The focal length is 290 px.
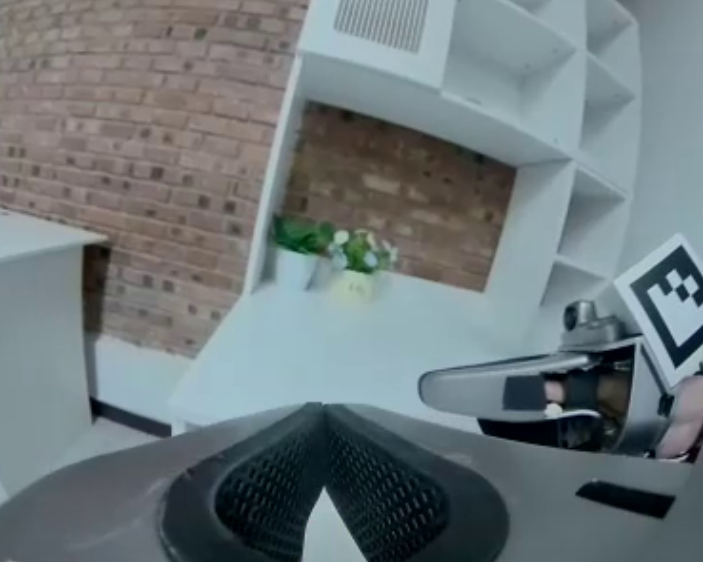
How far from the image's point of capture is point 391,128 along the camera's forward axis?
82.2 centimetres

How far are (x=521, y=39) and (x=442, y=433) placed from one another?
3.257 ft

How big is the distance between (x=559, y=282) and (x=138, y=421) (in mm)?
1642

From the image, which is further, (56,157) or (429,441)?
(56,157)

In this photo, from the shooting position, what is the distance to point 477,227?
3.127 ft

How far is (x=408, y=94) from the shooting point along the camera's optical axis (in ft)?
1.864

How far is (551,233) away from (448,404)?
0.713 metres

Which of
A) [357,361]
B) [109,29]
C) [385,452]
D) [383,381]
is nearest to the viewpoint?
[385,452]

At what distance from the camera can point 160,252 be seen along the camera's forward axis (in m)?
0.799

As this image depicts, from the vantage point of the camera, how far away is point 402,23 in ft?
1.532

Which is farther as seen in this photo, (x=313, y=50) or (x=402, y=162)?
(x=402, y=162)

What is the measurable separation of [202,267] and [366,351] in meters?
0.630

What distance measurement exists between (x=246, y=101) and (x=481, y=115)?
0.646 meters

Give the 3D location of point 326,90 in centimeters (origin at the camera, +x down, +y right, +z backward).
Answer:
(-47.6, -5.2, -63.3)

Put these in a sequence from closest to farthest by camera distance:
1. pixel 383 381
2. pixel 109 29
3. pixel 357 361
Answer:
1. pixel 383 381
2. pixel 357 361
3. pixel 109 29

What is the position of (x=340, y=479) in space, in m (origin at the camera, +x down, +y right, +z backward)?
(0.076, -0.003, -0.099)

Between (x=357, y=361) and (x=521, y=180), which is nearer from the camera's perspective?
(x=357, y=361)

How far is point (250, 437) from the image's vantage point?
7.9 centimetres

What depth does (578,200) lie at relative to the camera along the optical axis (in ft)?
2.879

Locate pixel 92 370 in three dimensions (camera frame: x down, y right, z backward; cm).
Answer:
(35.9, -95.8, -81.3)

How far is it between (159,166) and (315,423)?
0.945 m

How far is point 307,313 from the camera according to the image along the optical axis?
58.0 cm

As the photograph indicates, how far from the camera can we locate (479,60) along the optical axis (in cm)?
74.7
